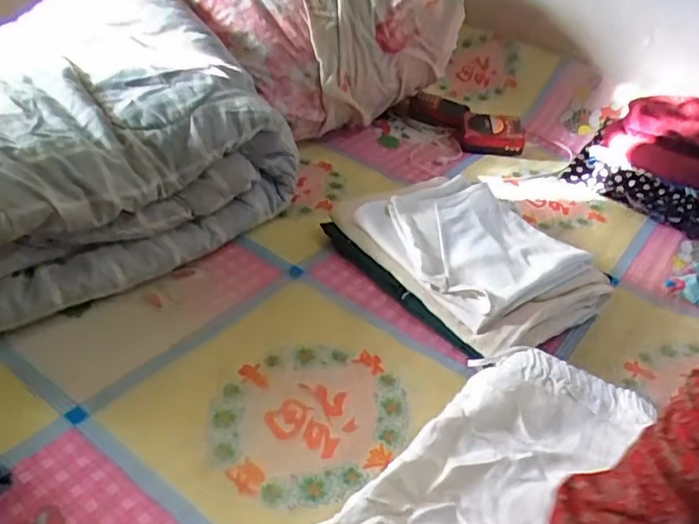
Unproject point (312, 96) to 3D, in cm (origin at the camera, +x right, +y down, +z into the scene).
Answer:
(-6.1, -27.8, 102.0)

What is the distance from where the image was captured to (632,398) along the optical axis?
2.107 feet

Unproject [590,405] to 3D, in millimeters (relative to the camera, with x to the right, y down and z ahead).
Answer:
(261, 155, 636)

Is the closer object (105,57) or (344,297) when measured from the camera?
(344,297)

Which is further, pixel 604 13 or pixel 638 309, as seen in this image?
pixel 604 13

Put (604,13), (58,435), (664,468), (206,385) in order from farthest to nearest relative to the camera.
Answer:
(604,13)
(206,385)
(58,435)
(664,468)

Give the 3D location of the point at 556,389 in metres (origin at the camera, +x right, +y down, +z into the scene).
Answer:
(0.225, 0.138, 0.640)

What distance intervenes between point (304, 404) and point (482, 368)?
0.201 metres

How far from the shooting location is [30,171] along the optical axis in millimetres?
661

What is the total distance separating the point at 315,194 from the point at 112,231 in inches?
13.23

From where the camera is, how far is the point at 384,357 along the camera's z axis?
68.9cm

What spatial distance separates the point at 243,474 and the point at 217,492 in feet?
0.088

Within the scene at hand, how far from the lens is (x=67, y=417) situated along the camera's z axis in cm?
59.6

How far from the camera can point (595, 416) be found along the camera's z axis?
2.068 ft

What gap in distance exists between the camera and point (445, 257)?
76.7cm

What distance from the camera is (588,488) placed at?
1.270 feet

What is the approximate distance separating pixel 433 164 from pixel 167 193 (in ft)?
1.683

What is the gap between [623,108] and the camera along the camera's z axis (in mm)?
1184

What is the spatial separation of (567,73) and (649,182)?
1.156ft

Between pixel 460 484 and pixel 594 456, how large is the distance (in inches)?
5.70

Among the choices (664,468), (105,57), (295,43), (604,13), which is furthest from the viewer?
(604,13)

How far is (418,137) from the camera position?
1.156m
